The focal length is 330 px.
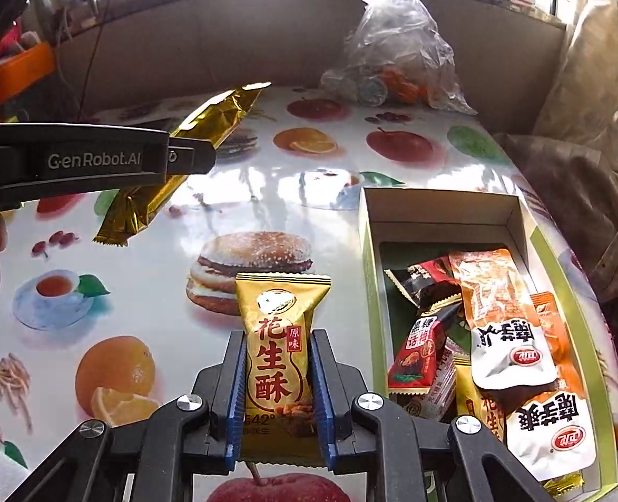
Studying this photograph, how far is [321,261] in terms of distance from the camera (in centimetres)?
24.6

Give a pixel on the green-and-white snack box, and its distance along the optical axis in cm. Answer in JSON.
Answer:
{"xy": [374, 298], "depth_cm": 18.6}

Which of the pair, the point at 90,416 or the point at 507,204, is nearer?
the point at 90,416

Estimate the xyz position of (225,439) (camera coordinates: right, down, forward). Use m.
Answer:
(-0.020, 0.047, 0.069)

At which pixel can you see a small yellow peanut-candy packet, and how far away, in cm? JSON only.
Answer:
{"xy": [279, 361], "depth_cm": 10.2}

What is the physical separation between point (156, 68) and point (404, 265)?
0.605 metres

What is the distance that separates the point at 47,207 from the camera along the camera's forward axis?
0.316 metres

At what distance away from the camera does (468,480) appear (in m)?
0.050

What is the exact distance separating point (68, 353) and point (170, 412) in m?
0.187

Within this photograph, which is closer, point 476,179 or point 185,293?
point 185,293

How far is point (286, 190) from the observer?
30.8 centimetres

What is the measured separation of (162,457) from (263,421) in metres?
0.040

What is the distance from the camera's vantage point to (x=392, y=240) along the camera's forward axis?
0.253 m

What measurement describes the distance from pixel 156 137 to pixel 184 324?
150 millimetres

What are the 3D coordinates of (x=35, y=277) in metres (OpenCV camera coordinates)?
(-0.268, 0.026, 0.236)

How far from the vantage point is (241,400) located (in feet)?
0.281

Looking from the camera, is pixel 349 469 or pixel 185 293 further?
pixel 185 293

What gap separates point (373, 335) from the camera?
0.189 metres

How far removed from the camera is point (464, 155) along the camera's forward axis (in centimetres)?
35.5
